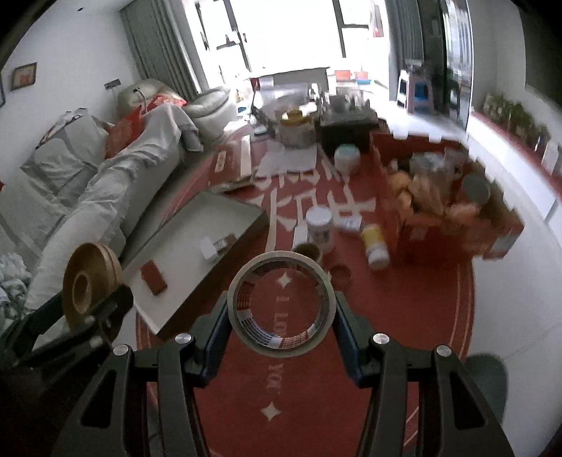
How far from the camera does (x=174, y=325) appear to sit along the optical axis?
10.97 inches

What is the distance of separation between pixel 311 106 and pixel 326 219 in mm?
568

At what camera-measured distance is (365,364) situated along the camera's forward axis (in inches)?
2.56

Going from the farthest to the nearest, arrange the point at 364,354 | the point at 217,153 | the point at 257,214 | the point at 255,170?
the point at 217,153 → the point at 255,170 → the point at 257,214 → the point at 364,354

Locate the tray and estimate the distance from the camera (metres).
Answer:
[180, 266], 0.376 metres

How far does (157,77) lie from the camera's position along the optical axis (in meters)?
1.903

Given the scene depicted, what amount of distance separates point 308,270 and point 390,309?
0.218 metres

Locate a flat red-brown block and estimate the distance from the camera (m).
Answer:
[154,276], 0.349 m

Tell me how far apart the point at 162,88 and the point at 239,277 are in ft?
8.924

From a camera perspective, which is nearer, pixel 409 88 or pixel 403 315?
pixel 403 315

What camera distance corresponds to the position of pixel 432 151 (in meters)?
0.384

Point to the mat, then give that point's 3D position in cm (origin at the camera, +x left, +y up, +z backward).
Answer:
(316, 405), at (-4.0, -20.2, -19.0)

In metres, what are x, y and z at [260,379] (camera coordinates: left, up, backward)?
(0.026, -0.186, -0.225)

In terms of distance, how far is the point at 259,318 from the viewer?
0.287 meters

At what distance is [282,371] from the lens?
22.8 cm

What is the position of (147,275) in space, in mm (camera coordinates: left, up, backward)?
(247, -84, -348)

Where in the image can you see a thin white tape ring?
(280, 308)

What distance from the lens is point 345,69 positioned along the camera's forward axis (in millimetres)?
2892

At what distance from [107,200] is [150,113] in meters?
0.826

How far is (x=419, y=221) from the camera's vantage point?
0.233m

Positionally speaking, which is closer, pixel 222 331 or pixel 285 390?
pixel 222 331
